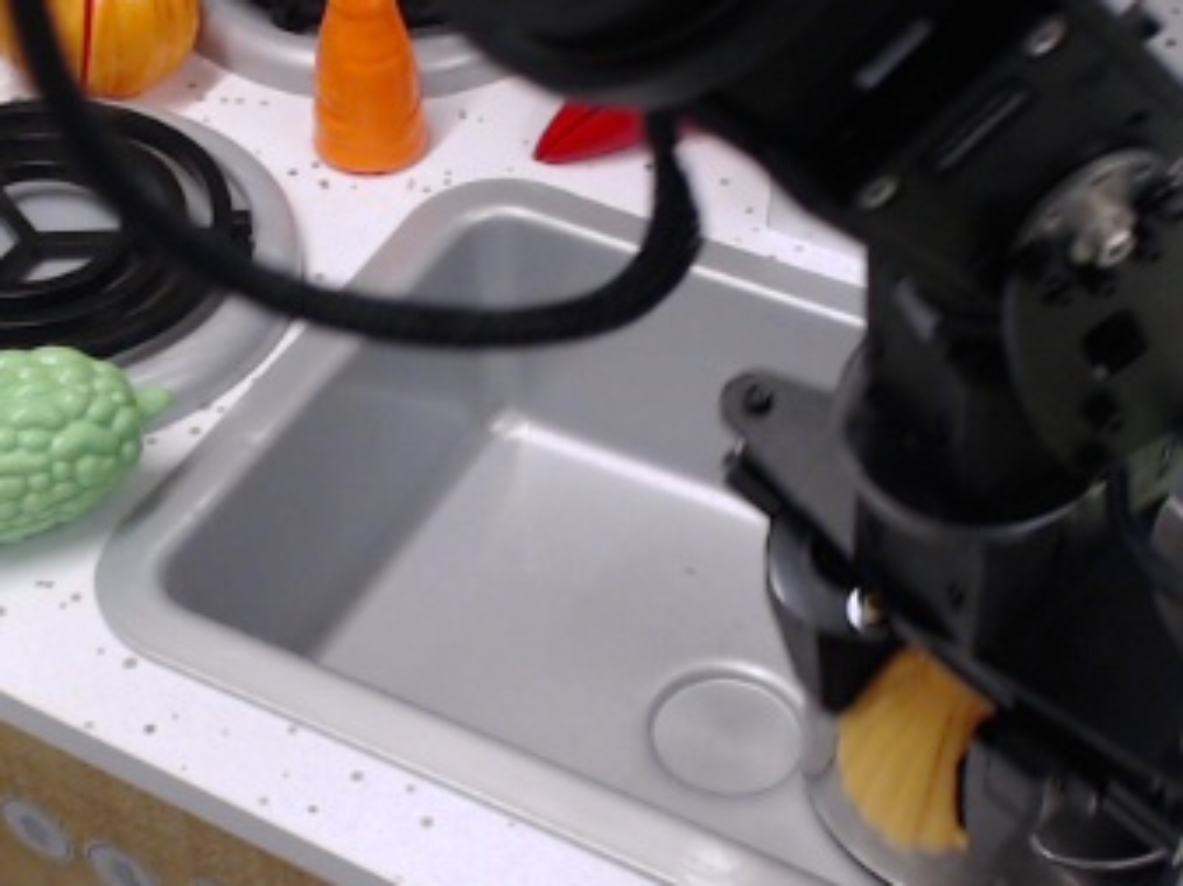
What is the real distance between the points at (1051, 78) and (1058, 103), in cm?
0.4
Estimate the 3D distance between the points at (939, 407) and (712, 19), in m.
0.113
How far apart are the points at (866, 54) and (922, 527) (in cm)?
10.1
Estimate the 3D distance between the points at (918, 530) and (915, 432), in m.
0.014
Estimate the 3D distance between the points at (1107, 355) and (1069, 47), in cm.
7.0
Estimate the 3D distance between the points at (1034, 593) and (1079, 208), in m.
0.105
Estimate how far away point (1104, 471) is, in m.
0.279
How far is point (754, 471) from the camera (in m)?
0.372
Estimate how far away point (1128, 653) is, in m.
0.326
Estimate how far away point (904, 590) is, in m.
0.332
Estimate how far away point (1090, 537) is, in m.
0.325
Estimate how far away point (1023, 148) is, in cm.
21.9
